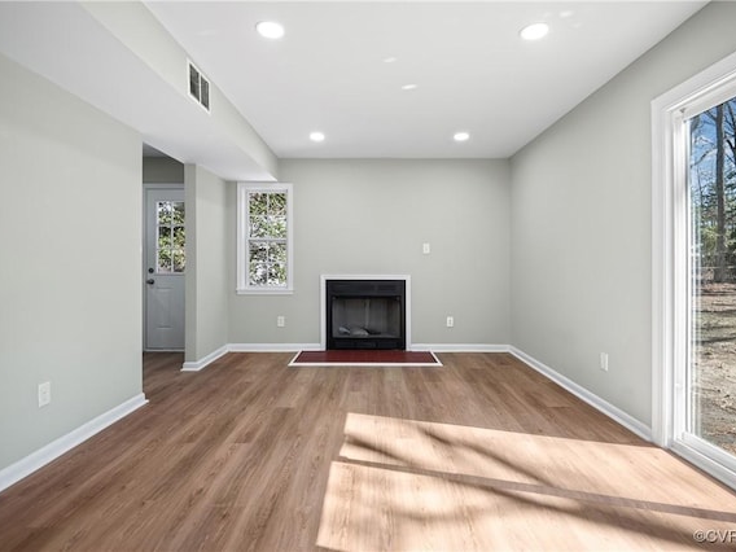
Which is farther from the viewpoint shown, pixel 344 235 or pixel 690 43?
pixel 344 235

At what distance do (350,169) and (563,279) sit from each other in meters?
2.77

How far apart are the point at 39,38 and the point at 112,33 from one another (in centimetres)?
32

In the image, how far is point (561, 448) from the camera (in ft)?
7.51

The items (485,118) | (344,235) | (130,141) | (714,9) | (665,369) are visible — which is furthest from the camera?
(344,235)

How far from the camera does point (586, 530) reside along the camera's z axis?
157 cm

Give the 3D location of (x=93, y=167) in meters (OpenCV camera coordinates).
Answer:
(-1.78, -0.70, 2.47)

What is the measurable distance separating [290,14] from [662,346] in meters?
2.81

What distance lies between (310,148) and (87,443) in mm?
3424

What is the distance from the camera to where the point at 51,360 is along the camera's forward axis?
2.13m

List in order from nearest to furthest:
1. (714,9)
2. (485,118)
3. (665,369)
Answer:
(714,9)
(665,369)
(485,118)

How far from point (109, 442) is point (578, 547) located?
99.7 inches

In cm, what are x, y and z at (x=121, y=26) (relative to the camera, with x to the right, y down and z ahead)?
(-113, -114, 174)

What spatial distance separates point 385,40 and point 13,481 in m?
3.06

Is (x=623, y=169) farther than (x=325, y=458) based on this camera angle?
Yes

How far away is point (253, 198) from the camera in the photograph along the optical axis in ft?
16.3

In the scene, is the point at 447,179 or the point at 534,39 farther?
the point at 447,179

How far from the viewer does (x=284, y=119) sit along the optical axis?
139 inches

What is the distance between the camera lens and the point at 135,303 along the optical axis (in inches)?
116

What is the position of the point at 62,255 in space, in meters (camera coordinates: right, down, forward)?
(-1.79, -0.12, 2.23)

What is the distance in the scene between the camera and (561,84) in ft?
9.51

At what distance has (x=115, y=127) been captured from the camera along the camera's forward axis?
268cm

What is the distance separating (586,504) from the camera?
5.73 ft
